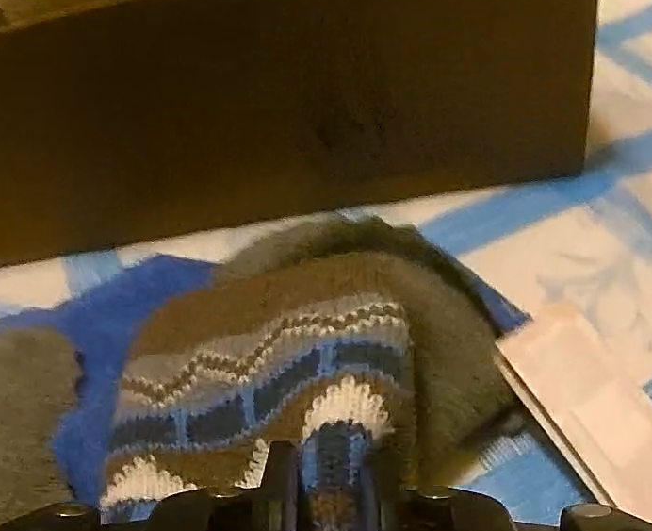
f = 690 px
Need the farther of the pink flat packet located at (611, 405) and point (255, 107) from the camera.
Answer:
Point (255, 107).
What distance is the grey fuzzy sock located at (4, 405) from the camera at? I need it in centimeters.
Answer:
Around 21.1 cm.
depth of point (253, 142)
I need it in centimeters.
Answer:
Around 29.3 cm.
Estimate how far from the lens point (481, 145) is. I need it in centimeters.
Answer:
Around 30.4 cm.
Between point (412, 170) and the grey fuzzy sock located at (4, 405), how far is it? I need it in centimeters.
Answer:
Around 19.5 cm.
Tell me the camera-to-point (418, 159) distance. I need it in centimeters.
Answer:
Around 30.6 cm.
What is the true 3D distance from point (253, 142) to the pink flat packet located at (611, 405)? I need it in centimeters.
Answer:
Around 17.7 cm.
